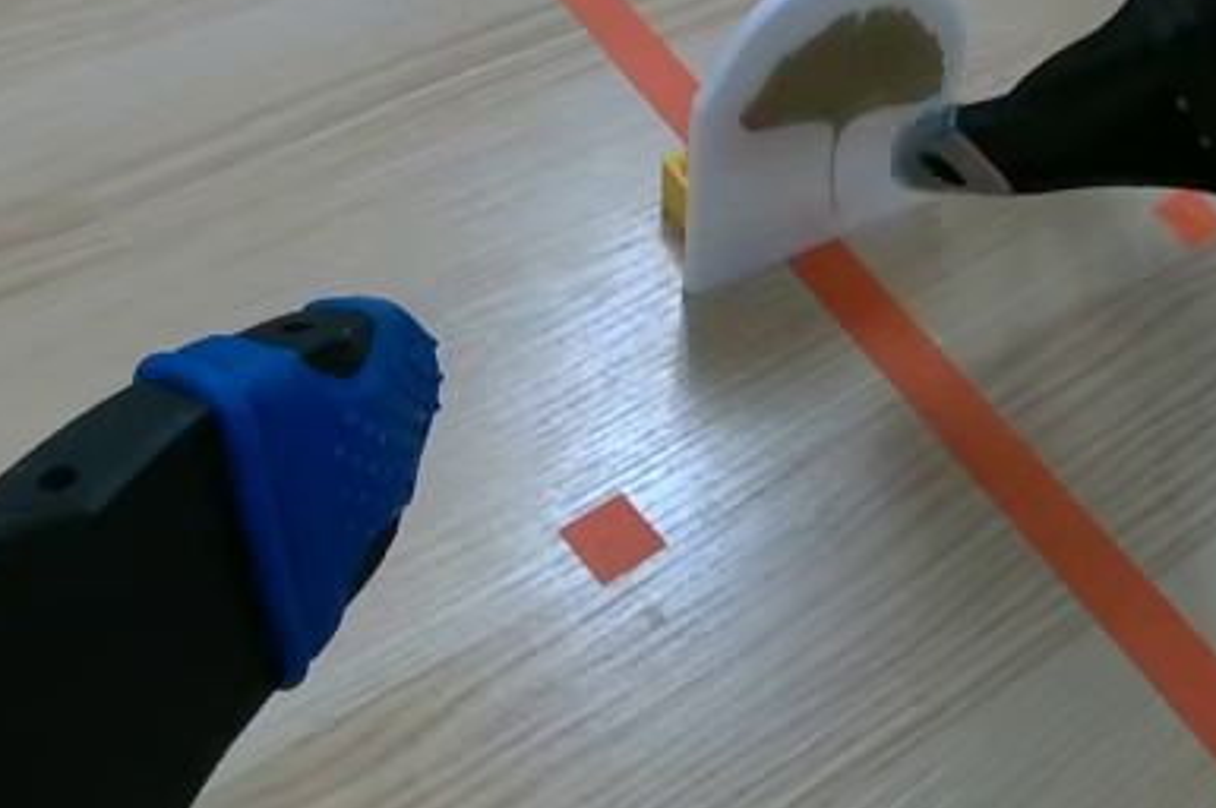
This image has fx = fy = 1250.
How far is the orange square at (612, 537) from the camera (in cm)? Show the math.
Physical size: about 2.0 cm
Endpoints: (583, 560), (643, 515)
Apparent size = sqrt((643 - 583)^2 + (560 - 515)^2) = 75 px
Distance = focal length * physical size / apparent size = 1250 * 2.0 / 75 = 33.3 cm
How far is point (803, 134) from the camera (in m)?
0.341
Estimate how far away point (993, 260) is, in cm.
39.0
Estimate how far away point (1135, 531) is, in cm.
33.6
